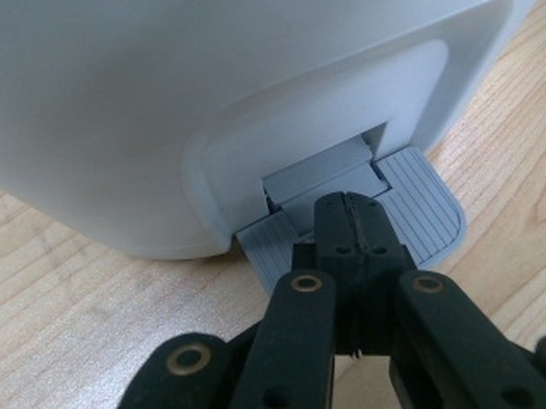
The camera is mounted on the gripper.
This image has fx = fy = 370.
Taking the point at 292,157 as the reference, the point at 522,55 is farther away by 7 cm.
Looking through the camera, the point at 413,70 is about 8 cm away.
The grey foot pedal seen at 432,212 lies at roughly 11 cm from the camera.
The actual distance between the grey foot pedal seen at 432,212 and the point at 9,120 is close to 10 cm.
Subtracting the depth of the point at 9,120 from that of the point at 202,237 gives 5 cm.
The point at 62,367 appears at a camera distance of 11 cm.
The point at 202,237 and the point at 522,55 sit about 16 cm from each other.
The direct distance between the point at 292,157 and the point at 413,70 works out to 4 cm.
